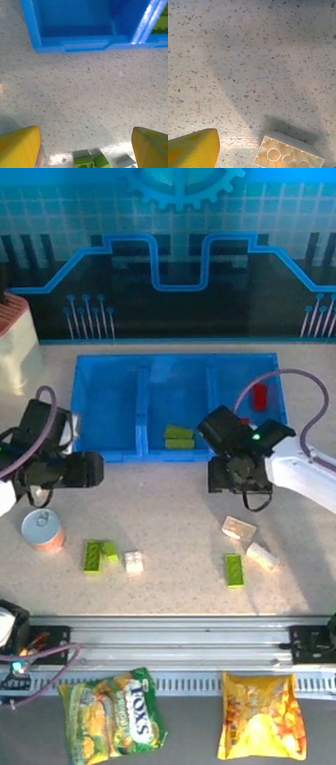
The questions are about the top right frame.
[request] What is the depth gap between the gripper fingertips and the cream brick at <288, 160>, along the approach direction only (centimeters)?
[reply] Roughly 5.3cm.
